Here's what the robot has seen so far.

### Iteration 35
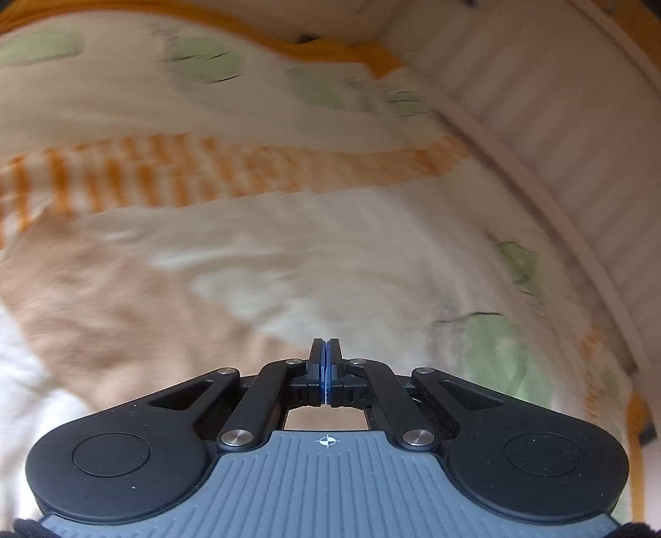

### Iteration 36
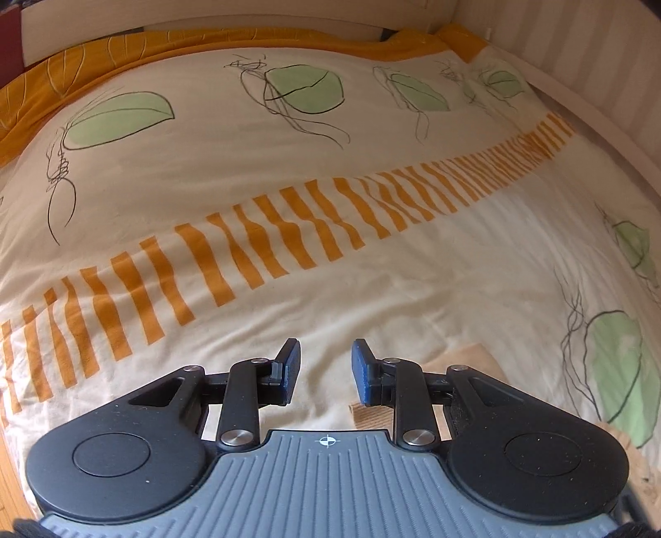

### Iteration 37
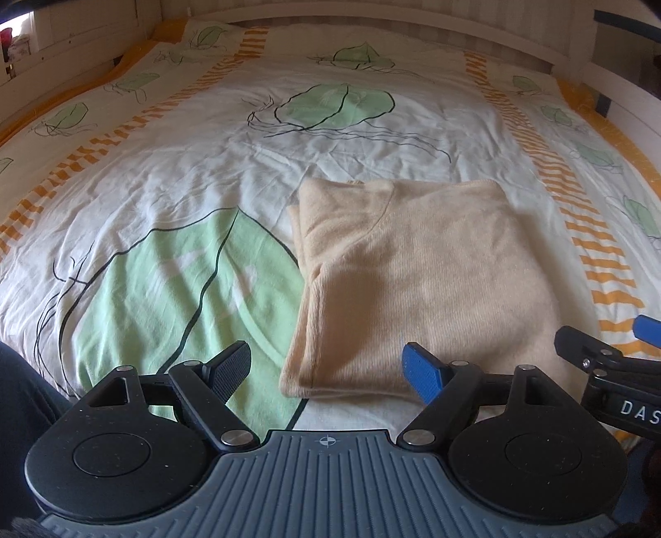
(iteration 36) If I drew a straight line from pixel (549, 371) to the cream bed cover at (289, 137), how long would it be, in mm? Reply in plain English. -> Around 403 mm, point to point.
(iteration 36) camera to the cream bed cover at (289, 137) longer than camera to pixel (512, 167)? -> Nope.
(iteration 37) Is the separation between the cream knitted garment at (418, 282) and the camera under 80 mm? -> Nope.
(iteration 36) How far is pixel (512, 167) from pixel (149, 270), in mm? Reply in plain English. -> Just about 659 mm.
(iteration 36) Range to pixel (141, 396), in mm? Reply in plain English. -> I'd say 72 mm.
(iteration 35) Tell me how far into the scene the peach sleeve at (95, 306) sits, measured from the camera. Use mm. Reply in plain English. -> It's about 155 mm away.
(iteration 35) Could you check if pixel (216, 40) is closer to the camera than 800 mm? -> Yep.
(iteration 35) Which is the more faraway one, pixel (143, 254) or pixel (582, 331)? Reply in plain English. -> It would be pixel (582, 331).
